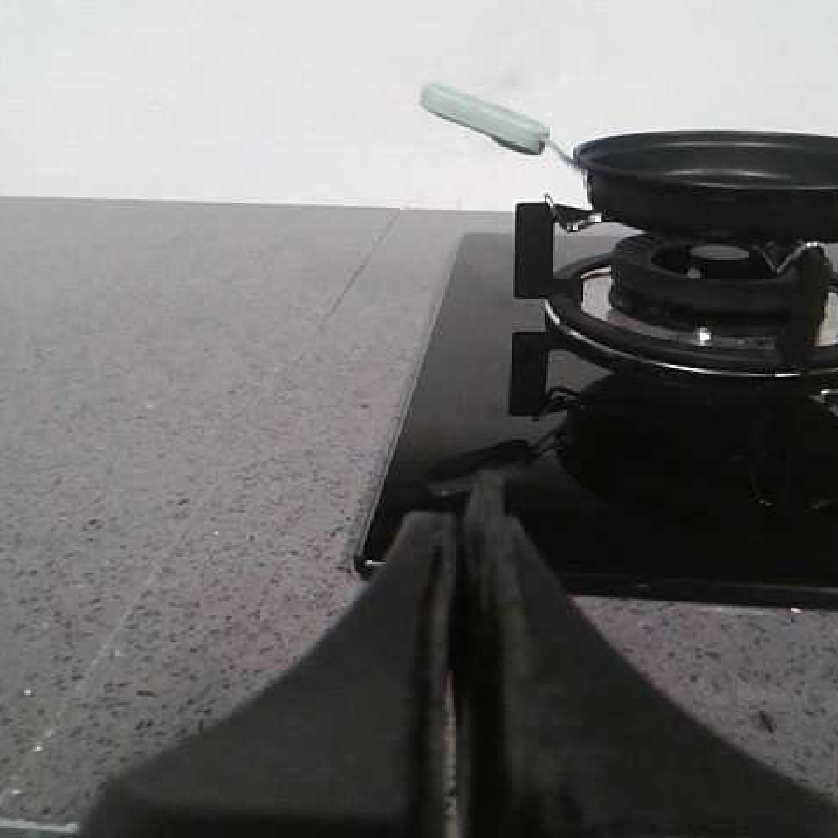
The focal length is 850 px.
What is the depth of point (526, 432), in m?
0.335
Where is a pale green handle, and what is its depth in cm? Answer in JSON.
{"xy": [517, 131], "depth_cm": 40.4}
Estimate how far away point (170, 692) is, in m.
0.212
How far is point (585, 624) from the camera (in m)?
0.090
